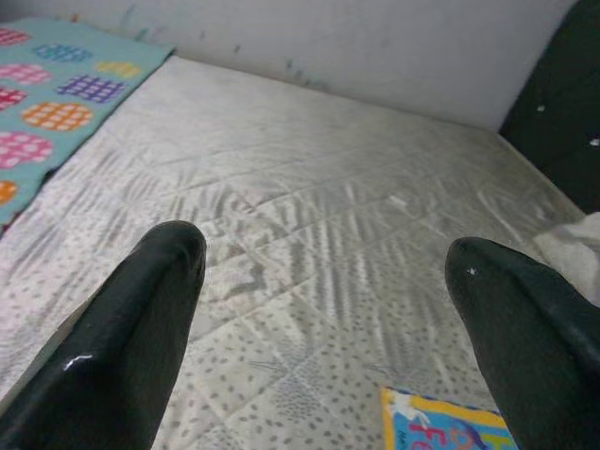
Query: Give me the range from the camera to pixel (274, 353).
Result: Estimated at 47.3 centimetres.
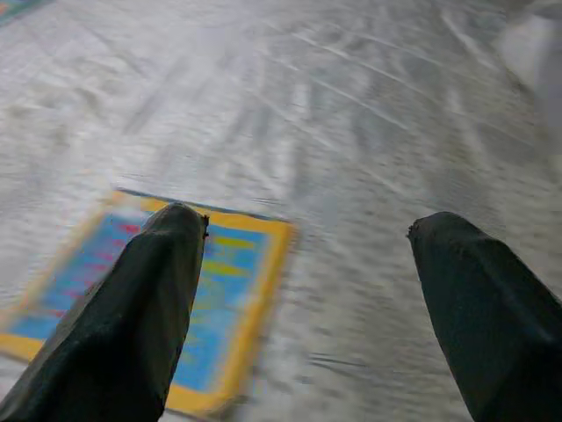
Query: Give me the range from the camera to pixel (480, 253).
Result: Estimated at 7.2 centimetres.
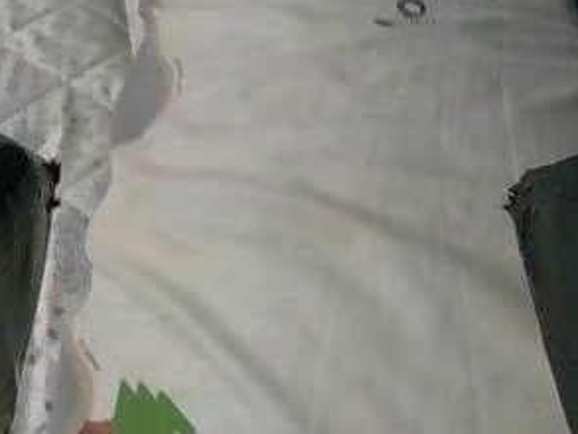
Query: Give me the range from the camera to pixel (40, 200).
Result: Estimated at 9.6 centimetres.
